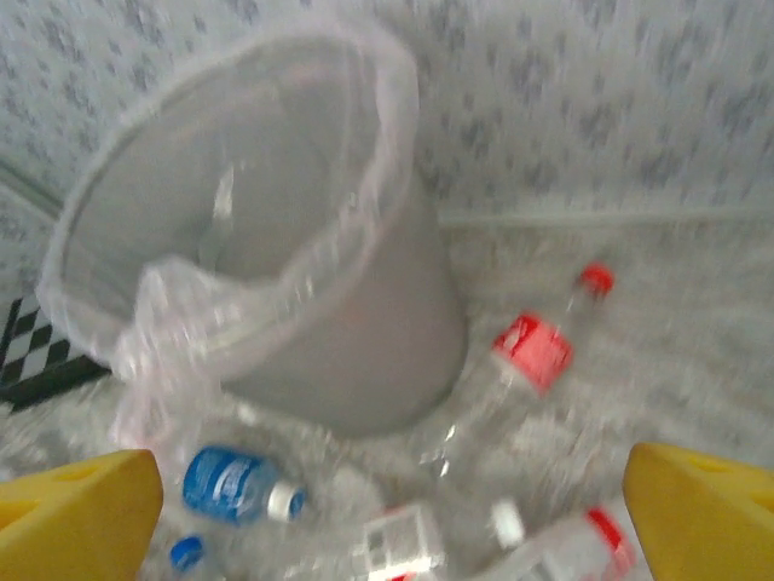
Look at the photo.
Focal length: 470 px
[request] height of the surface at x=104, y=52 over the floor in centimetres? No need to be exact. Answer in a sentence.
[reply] It's 27 cm up.
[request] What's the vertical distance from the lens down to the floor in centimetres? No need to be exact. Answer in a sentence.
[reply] It's 45 cm up.
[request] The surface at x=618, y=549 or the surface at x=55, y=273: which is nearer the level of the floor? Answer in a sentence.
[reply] The surface at x=618, y=549 is lower.
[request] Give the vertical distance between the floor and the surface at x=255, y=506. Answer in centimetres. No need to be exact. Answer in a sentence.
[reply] It's 4 cm up.
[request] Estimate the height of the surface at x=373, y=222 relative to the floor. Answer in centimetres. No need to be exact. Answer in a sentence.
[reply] It's 28 cm up.
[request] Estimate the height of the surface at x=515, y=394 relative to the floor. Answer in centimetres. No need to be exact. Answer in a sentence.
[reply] Its height is 0 cm.
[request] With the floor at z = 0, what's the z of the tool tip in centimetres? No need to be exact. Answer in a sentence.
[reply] The drop is 36 cm.
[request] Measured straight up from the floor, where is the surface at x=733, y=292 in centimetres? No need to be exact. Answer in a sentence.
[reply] It's 0 cm up.
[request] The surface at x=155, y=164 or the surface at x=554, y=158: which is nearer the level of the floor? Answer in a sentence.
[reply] It's the surface at x=554, y=158.
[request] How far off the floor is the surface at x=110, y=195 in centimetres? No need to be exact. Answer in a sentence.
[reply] It's 26 cm up.
